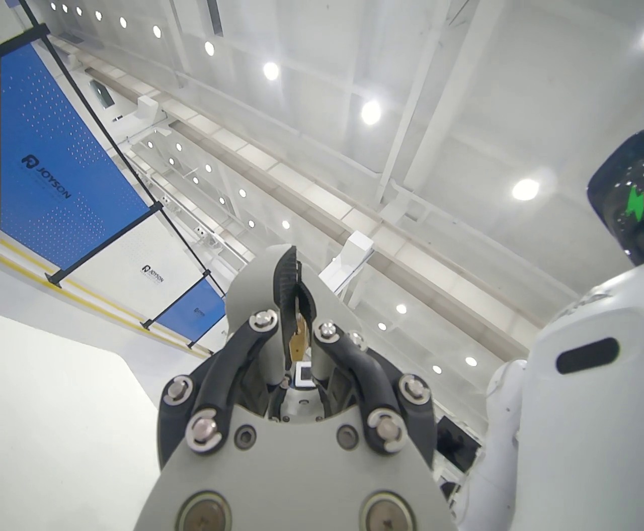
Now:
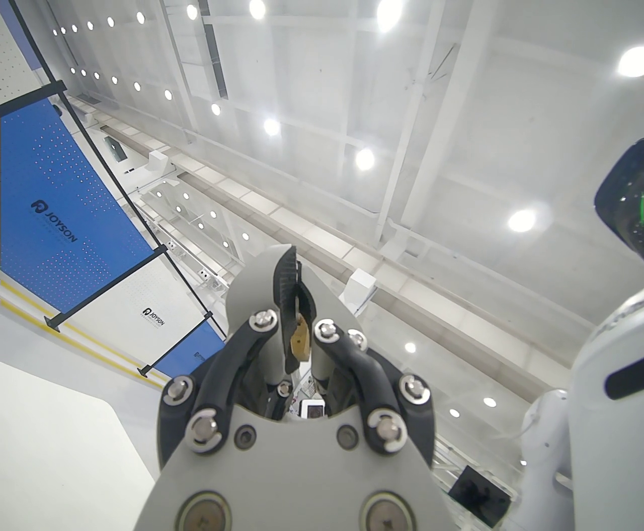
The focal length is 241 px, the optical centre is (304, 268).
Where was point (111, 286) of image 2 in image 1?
[109, 243]
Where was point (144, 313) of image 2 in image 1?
[143, 269]
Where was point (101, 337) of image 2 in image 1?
[103, 293]
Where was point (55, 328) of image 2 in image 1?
[57, 284]
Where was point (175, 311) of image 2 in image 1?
[173, 268]
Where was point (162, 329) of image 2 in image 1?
[162, 285]
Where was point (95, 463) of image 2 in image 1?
[113, 408]
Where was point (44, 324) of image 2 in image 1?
[45, 280]
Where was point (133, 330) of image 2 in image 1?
[133, 286]
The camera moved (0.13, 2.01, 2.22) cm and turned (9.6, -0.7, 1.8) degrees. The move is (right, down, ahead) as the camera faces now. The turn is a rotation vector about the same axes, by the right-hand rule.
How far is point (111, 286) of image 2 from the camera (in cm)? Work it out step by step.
Match in image 1: (109, 243)
Lens distortion: too large to triangulate
Estimated depth ≈ 218.9 cm
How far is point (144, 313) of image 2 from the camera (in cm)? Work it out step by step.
Match in image 1: (143, 269)
Lens distortion: small
Corrected for the turn = (143, 269) rotated by (-9.6, 0.7, -1.8) degrees = (145, 315)
Parallax in y = 315 - 313 = 2 px, too small to triangulate
Estimated depth ≈ 260.8 cm
